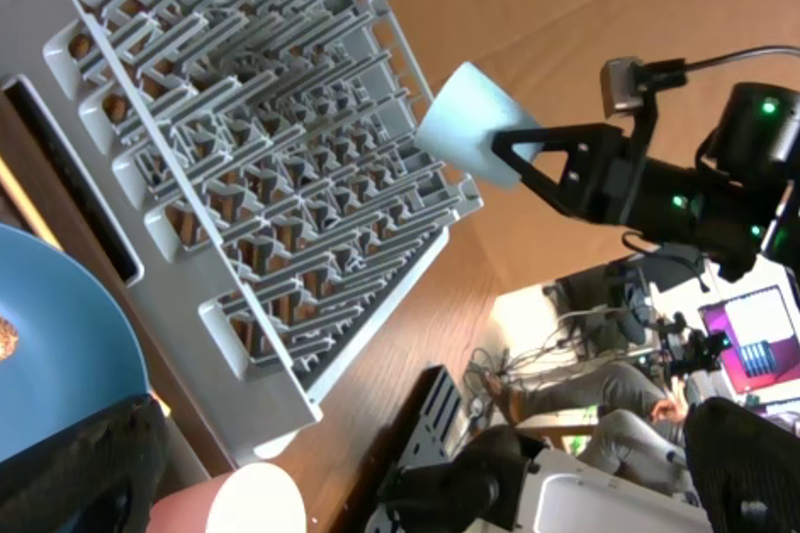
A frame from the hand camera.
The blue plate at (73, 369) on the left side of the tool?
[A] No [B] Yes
B
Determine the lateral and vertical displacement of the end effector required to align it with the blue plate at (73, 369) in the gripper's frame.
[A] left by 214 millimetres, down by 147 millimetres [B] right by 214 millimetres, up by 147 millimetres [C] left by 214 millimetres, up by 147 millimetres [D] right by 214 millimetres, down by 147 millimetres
A
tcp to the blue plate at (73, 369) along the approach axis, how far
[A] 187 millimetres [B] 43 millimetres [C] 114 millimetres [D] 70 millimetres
A
